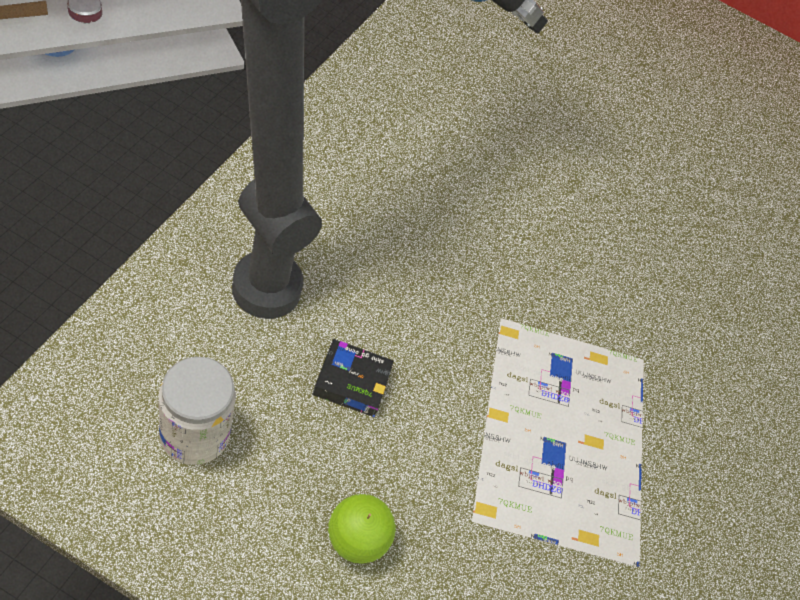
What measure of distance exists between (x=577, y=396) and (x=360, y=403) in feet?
0.989

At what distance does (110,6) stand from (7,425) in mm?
1671

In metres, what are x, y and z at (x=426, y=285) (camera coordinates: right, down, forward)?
(0.037, -0.020, 1.183)

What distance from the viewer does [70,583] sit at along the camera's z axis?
5.445 ft

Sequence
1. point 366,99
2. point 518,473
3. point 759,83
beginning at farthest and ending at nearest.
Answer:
point 759,83 → point 366,99 → point 518,473

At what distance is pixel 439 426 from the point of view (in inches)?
42.03

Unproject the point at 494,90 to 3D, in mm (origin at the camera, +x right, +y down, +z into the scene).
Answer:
(158, -351, 1440)

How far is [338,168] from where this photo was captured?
1.265 m

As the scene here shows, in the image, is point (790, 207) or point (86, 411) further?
point (790, 207)

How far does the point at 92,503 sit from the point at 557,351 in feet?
2.026

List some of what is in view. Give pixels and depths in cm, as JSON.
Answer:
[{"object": "jar", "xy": [196, 410], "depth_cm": 87.8}]

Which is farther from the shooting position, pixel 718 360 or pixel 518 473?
pixel 718 360

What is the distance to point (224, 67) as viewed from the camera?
249.6 cm

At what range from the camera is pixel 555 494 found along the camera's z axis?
1.052 meters

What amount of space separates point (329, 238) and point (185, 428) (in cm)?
39.3

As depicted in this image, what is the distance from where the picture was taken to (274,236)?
0.949 m

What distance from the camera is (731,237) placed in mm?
1374

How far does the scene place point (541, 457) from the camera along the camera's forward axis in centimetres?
107.6
